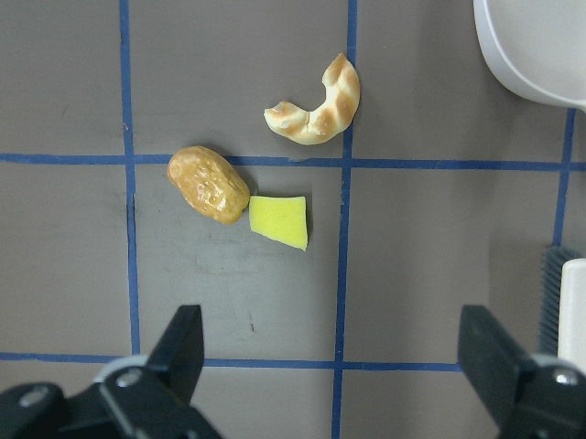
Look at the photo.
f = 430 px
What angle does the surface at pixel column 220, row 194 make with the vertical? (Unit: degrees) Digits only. 86
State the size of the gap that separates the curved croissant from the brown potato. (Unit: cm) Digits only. 5.7
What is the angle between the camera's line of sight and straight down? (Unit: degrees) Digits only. 8
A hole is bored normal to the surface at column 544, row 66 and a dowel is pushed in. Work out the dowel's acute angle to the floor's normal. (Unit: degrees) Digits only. 0
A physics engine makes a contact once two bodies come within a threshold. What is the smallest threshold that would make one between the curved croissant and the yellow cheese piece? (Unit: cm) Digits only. 5.6
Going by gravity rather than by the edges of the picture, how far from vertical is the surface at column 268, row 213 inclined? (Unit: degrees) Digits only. 88
